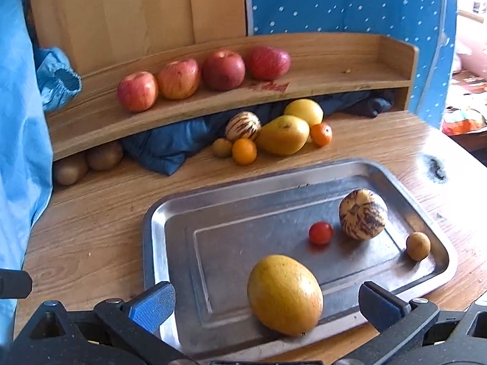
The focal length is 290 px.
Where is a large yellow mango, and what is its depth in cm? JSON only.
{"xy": [284, 293], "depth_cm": 19.7}
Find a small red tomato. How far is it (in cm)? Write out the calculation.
Pixel: (321, 233)
Edges: (308, 234), (333, 234)
Apparent span = 333 − 308 = 25 px
True span ≈ 2.5 cm
Depth = focal length × true span ÷ apparent span = 290 × 2.5 ÷ 25 = 29.0 cm
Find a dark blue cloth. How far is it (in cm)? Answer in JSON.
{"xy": [172, 143], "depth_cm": 37.4}
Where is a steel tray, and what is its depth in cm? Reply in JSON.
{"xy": [172, 219], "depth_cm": 31.2}
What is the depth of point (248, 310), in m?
0.238
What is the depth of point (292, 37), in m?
0.436
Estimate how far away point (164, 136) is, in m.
0.369
